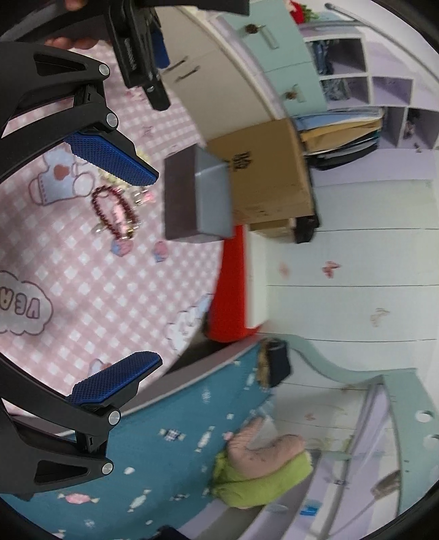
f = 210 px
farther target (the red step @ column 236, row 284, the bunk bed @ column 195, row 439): red step
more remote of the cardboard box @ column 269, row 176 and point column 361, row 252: point column 361, row 252
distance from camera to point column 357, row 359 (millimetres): 1151
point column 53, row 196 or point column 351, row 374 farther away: point column 351, row 374
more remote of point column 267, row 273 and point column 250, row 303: point column 267, row 273
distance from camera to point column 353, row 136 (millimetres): 845
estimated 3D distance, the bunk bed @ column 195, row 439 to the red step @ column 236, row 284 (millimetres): 955
